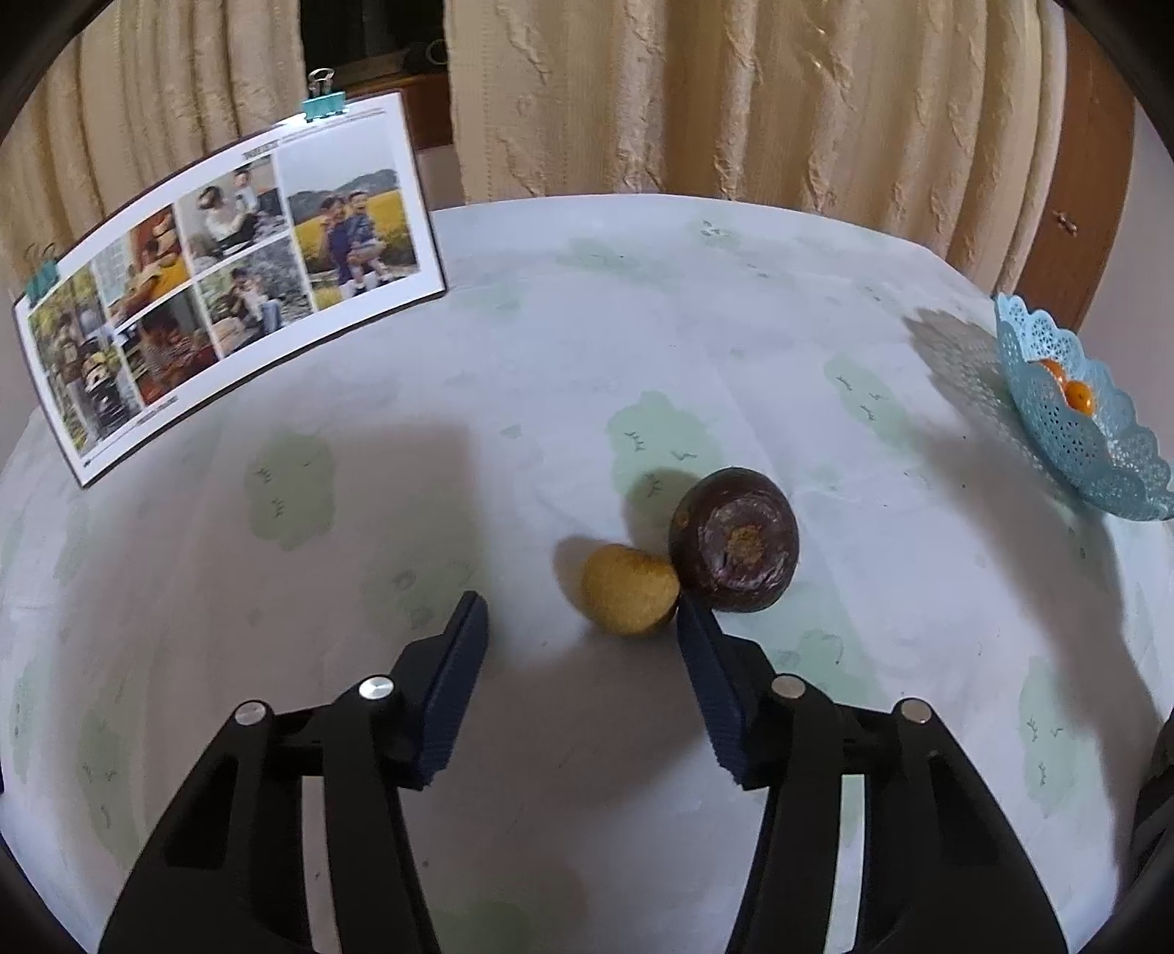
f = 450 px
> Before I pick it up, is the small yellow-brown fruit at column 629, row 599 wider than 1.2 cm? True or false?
True.
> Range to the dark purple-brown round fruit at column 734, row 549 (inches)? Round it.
5 in.
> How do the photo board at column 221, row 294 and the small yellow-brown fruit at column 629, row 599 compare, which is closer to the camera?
The small yellow-brown fruit.
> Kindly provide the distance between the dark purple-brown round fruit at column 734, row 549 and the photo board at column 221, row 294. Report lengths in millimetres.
287 mm.
